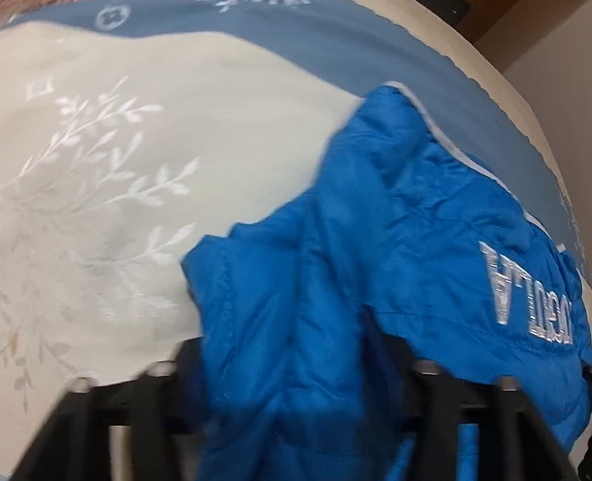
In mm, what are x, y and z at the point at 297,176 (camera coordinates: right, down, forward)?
(1, -37, 162)

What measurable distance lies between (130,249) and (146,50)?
0.15 m

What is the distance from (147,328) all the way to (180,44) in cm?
19.7

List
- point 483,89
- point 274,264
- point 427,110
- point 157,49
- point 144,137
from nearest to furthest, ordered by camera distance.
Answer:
point 274,264 → point 144,137 → point 157,49 → point 427,110 → point 483,89

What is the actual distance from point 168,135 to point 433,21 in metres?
0.78

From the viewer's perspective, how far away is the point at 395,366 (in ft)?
0.26

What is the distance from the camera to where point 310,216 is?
126 mm

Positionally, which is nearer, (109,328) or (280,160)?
(109,328)

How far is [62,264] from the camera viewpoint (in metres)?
0.10

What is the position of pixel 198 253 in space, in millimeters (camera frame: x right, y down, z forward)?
(-38, 5, 108)

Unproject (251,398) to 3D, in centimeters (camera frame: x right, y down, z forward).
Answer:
(-1.5, 5.5, 8.9)

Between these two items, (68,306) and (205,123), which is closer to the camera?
(68,306)

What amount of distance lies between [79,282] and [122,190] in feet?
0.16

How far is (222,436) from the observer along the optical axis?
83 millimetres

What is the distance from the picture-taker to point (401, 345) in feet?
0.29

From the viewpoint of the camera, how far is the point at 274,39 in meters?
0.20

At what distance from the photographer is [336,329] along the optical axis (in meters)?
0.10

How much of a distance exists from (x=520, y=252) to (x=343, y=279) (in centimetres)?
18.6

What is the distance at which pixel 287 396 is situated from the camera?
9.5 centimetres

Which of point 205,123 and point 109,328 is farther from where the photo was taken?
point 205,123

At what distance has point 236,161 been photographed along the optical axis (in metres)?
0.15

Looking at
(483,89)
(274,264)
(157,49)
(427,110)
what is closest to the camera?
(274,264)

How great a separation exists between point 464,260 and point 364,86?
0.560 feet
